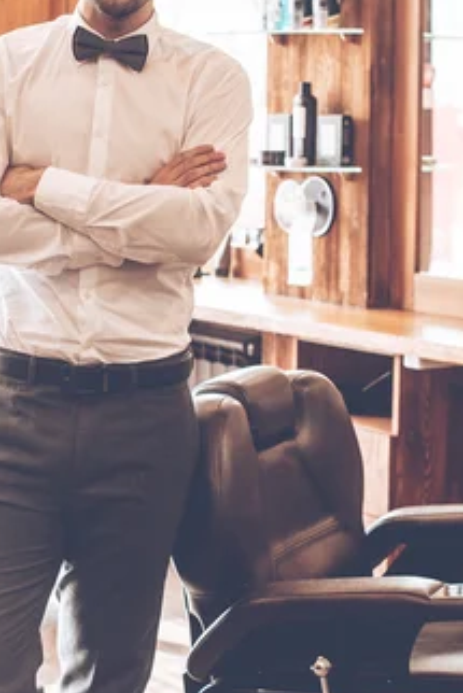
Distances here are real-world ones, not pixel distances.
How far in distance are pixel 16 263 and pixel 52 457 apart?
0.31 meters

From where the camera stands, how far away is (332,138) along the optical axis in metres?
5.16

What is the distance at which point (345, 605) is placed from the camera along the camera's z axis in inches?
105

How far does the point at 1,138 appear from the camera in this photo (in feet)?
9.34

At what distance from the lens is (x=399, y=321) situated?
482 centimetres

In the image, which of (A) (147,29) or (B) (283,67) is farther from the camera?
(B) (283,67)

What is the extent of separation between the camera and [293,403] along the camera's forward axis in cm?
320

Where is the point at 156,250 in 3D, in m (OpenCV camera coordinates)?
(-0.12, -0.15, 2.77)

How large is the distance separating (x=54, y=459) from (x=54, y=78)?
612mm

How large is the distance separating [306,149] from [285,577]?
2.43 m

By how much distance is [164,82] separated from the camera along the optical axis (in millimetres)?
2876

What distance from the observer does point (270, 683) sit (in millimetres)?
2772

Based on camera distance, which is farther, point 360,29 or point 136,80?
point 360,29

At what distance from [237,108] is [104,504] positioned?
68 cm

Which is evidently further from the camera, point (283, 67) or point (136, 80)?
point (283, 67)

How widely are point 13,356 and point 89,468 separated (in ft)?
0.71

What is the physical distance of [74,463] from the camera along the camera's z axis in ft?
8.96

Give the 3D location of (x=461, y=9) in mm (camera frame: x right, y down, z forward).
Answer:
(627, -918, 4914)

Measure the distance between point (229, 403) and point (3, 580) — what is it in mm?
487

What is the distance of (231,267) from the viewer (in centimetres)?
600

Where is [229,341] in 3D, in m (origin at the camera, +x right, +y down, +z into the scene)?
(-0.01, -0.02, 5.45)
